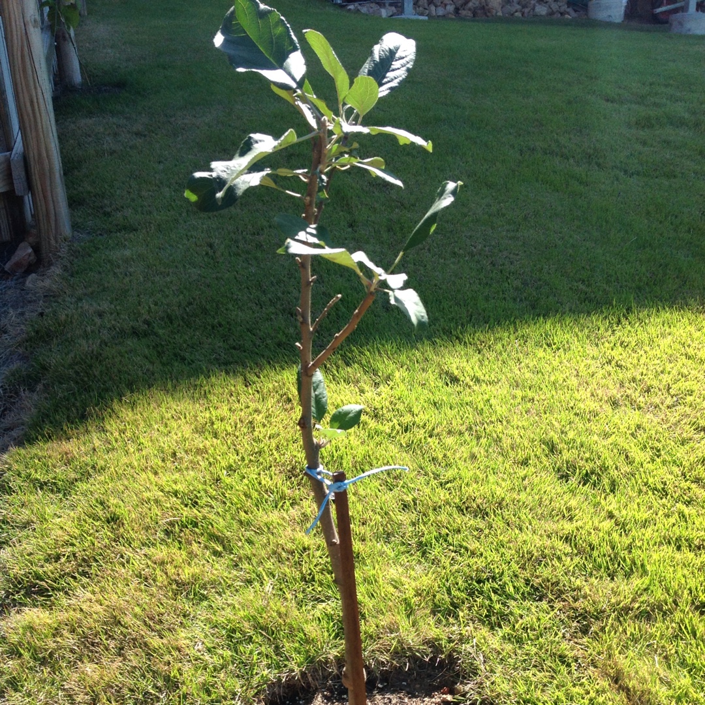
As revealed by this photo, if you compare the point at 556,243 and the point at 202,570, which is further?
the point at 556,243

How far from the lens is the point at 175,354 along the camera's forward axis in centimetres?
294

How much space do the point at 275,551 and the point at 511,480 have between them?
2.83ft

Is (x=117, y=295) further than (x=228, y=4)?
No

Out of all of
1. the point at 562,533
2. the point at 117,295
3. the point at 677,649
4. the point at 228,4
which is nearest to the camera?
the point at 677,649

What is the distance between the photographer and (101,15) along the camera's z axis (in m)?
8.44

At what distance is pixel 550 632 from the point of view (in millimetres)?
1803

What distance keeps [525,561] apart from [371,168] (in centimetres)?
146

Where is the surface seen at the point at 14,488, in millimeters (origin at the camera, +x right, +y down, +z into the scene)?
(-1207, 486, 2307)

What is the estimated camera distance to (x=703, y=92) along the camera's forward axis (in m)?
6.36

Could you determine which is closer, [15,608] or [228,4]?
[15,608]

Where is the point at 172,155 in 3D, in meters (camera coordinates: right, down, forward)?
(-1.33, -1.46, 4.78)

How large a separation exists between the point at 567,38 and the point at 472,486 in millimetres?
8274

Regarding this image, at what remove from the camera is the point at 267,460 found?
2.40 m

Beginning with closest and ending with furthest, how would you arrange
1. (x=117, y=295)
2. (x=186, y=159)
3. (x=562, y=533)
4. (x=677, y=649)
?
(x=677, y=649), (x=562, y=533), (x=117, y=295), (x=186, y=159)

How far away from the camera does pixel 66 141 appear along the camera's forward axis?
5016mm

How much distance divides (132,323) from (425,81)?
4461 mm

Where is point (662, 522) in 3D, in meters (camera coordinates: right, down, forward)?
(1.01, 0.56, 2.11)

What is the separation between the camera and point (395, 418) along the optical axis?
2582 millimetres

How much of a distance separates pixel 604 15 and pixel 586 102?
661 centimetres

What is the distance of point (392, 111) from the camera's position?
17.9 feet

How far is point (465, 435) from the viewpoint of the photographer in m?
2.51

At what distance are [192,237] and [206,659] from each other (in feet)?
8.51
